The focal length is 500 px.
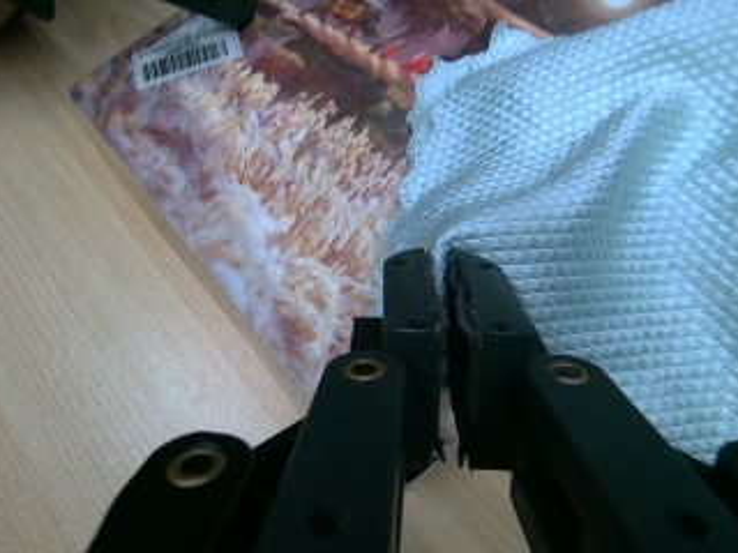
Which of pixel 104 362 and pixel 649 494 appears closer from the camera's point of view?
pixel 649 494

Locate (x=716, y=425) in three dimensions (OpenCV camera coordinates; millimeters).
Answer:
(68, 29, 94)

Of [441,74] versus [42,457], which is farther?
[441,74]

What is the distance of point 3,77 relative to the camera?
203 mm

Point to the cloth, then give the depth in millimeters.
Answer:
[690,208], 114 millimeters

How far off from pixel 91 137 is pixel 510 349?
17.6 centimetres

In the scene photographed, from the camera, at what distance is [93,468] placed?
5.52 inches

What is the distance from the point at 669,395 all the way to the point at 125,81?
0.664 ft

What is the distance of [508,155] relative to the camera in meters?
0.134

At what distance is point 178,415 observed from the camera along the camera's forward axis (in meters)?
0.142

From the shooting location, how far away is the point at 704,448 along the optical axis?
0.093m

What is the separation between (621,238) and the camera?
0.358ft

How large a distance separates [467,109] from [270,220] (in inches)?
2.67

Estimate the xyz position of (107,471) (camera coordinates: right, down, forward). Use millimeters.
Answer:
(-71, 53, 139)

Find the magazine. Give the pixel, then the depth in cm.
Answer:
[264, 208], 15.7 cm

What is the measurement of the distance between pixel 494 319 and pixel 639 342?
0.042m

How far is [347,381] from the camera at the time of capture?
69 millimetres

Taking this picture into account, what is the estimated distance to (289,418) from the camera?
0.137 meters

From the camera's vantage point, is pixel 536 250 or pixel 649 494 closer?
pixel 649 494
